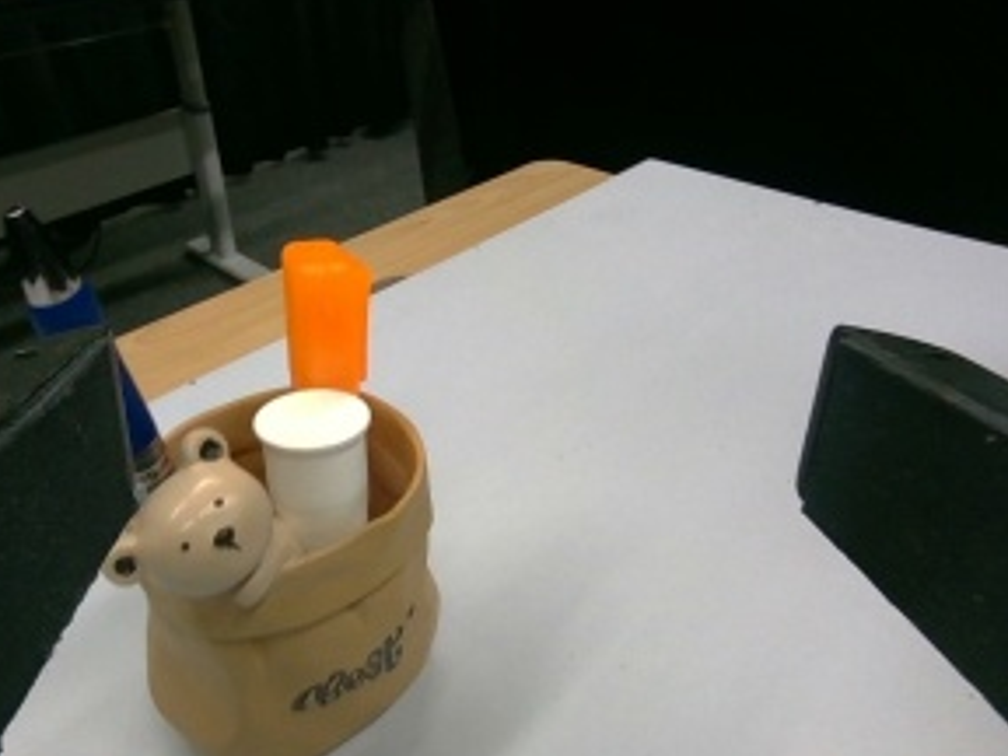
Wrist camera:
Operator: Sweeping sideways from the photo's centre, which direction gets you to the edge without ever passing the white tube, right or left?
Robot: Right.
Operator: If the tan bag-shaped pot at pixel (302, 652) were shoved to the right across the picture, would it head toward the middle or the edge?
Robot: The middle.
